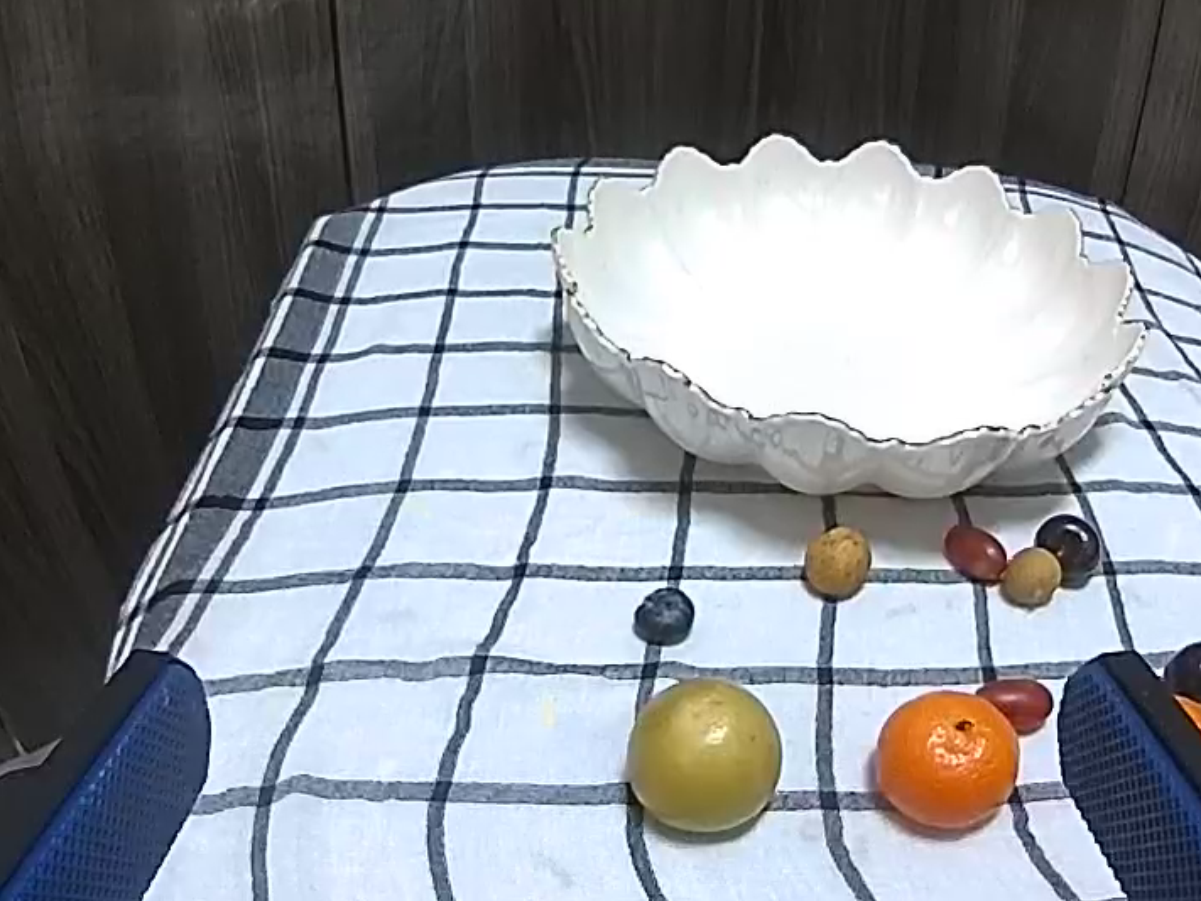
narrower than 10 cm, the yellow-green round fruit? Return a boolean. true
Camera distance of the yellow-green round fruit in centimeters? 28.6
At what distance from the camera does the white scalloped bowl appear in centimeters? 54.9
